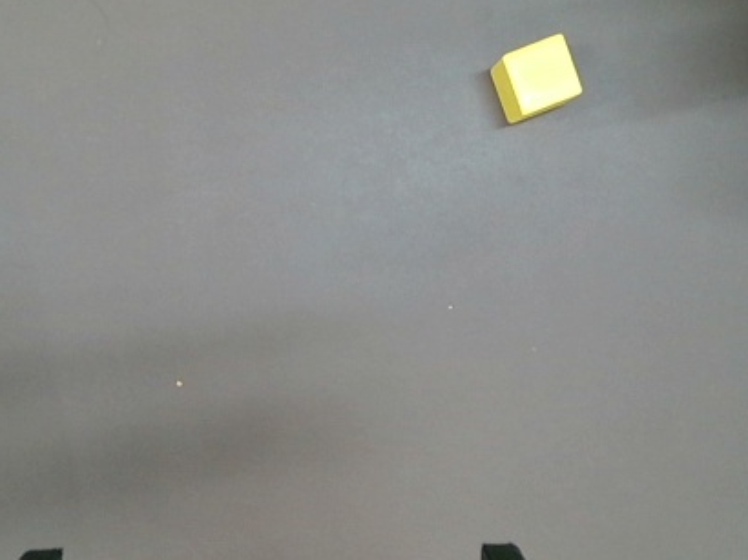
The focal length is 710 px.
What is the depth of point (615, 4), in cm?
58.0
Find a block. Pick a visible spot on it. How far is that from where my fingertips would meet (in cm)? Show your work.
Where the fingertips would meet: at (273, 559), depth ≈ 16.4 cm
Block: at (535, 79), depth ≈ 54.4 cm
Forward = object depth - fingertip depth = 54.4 - 16.4 = 38.0 cm
Right of the fingertips ≈ 17.7 cm
Down from the fingertips ≈ -23.2 cm
Distance = √(forward² + right² + down²) = √(38.0² + 17.7² + (-23.2)²) = 47.9 cm
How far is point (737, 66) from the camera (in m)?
0.582
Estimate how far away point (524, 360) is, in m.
0.614
